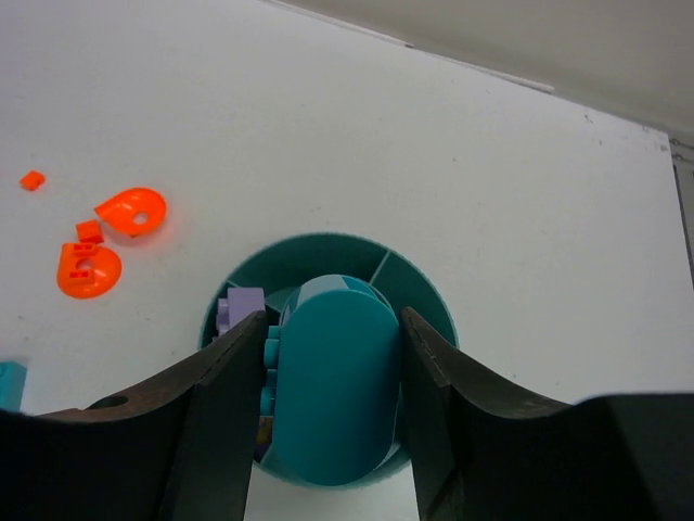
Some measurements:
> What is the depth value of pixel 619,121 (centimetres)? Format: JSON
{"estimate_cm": 54.6}
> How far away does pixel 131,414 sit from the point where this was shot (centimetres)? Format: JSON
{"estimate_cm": 6.2}
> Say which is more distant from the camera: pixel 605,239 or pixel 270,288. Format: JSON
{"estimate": "pixel 605,239"}
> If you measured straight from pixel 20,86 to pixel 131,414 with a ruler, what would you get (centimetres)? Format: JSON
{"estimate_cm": 50.6}
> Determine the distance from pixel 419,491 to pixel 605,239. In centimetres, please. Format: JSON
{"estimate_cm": 42.8}
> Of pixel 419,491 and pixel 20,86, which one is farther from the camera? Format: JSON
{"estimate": "pixel 20,86"}
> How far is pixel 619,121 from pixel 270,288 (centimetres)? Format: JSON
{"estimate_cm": 51.4}
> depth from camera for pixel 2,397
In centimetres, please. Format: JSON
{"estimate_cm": 27.1}
